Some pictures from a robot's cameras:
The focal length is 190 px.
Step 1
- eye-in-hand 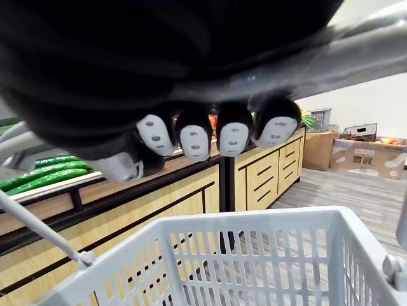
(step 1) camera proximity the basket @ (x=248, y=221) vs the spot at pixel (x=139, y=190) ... the basket @ (x=248, y=221)
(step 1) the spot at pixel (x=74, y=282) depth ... 205 mm
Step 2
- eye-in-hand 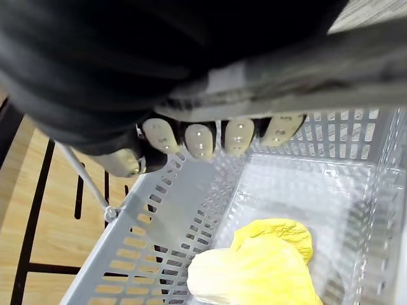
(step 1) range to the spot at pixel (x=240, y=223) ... 256 mm
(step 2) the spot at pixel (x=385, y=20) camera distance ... 39 mm
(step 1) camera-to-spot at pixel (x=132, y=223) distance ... 641 mm
